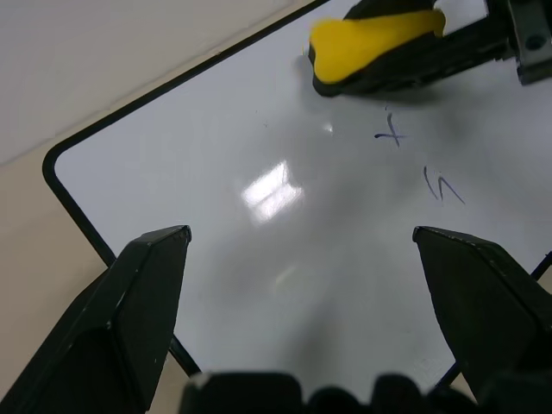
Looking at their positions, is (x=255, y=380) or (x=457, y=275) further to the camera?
(x=457, y=275)

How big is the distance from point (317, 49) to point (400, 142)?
2.90 inches

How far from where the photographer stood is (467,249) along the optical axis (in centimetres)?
7.9

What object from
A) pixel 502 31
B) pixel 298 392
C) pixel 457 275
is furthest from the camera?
pixel 502 31

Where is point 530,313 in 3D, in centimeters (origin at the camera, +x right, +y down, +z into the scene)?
(4.6, 1.9, 6.1)

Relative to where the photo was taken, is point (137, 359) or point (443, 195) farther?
point (443, 195)

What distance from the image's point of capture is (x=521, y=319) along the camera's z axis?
6.2 cm

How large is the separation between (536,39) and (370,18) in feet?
0.24

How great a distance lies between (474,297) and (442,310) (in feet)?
0.05

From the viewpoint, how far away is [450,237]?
0.283ft

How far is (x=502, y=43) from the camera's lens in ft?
0.49

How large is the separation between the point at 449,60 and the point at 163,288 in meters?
0.16

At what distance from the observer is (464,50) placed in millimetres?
154

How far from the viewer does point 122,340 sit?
61mm

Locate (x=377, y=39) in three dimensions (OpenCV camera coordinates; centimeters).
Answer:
(5.0, -8.5, 16.8)

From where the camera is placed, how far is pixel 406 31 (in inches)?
6.59

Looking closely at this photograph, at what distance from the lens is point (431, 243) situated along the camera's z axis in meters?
0.10

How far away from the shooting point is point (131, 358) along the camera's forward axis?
0.06 meters

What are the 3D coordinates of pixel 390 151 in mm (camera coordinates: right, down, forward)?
(67, -34, 201)

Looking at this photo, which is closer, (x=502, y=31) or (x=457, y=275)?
(x=457, y=275)

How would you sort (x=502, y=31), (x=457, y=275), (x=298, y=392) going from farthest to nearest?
(x=502, y=31)
(x=457, y=275)
(x=298, y=392)

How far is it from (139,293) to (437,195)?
0.593ft
